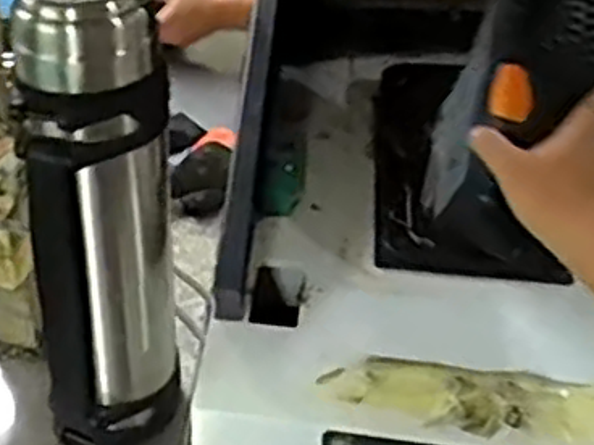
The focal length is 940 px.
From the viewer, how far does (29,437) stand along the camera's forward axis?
861mm

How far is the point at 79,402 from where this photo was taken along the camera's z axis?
0.78 meters

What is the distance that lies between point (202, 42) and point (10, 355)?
73.0cm

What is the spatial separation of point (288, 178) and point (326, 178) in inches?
2.48

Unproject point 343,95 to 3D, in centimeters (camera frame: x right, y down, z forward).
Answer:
(4.5, -13.9, 106.0)

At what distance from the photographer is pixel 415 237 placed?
823 millimetres

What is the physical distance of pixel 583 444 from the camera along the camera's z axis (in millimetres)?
674

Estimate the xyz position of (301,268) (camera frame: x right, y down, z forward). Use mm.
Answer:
(0, 38, 805)

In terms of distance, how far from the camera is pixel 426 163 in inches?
34.39

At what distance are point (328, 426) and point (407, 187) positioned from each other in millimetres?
281

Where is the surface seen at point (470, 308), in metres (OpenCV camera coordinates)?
(0.130, 0.067, 0.783)

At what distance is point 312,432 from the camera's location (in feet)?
2.21

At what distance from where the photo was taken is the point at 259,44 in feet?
2.83

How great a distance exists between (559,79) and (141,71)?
1.106ft

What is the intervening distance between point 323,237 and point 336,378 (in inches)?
6.54

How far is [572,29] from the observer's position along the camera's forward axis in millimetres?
794

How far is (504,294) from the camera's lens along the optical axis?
794mm
